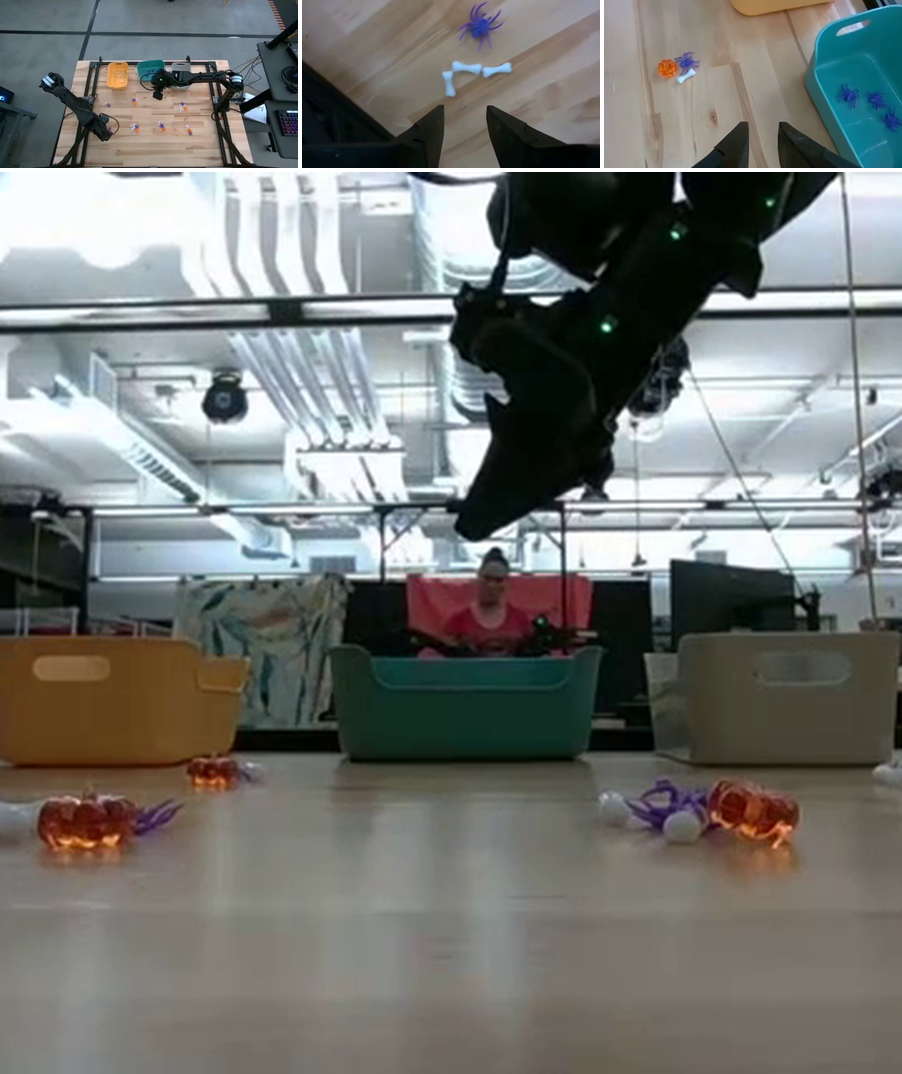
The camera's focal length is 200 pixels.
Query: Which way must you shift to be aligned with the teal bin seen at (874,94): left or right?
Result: Right, judging by the image.
